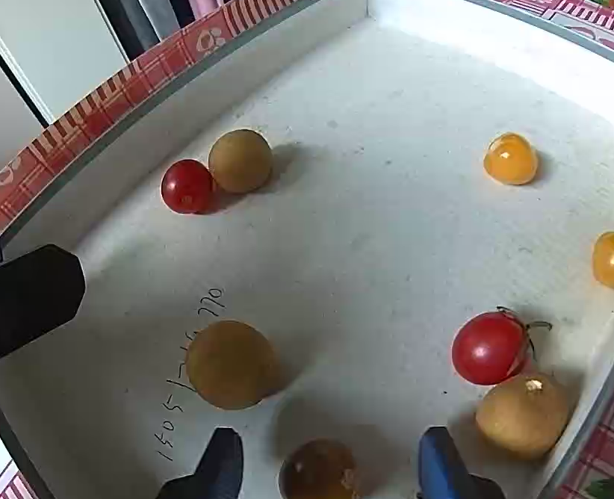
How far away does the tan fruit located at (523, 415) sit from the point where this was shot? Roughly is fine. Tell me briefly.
Looking through the camera, the tan fruit located at (523, 415) is about 4 in away.
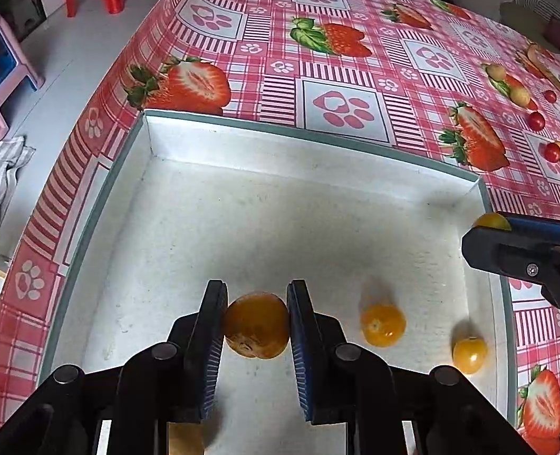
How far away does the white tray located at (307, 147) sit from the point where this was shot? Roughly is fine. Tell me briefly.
Looking through the camera, the white tray located at (307, 147) is about 7 in away.
